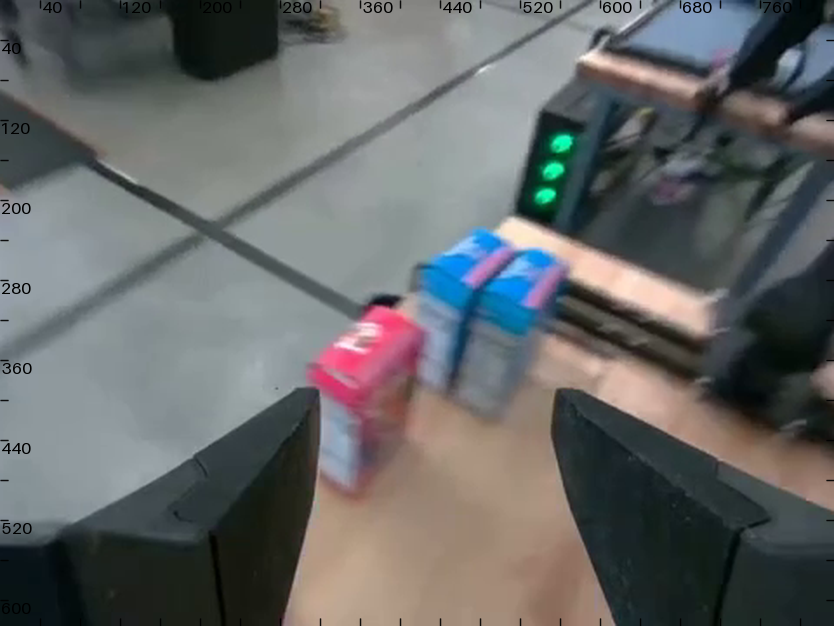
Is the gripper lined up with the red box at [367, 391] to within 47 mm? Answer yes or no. no
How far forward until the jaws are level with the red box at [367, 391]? 201 mm
